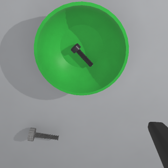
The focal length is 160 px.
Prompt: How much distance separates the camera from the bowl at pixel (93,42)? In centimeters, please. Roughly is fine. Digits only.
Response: 19

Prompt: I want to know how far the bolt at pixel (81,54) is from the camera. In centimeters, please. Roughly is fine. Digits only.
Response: 19

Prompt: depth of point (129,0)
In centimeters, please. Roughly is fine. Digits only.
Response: 18

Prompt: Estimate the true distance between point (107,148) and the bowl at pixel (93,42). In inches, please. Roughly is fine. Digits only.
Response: 7

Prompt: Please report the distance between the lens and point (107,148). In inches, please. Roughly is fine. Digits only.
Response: 11

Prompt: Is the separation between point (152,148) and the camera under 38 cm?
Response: yes

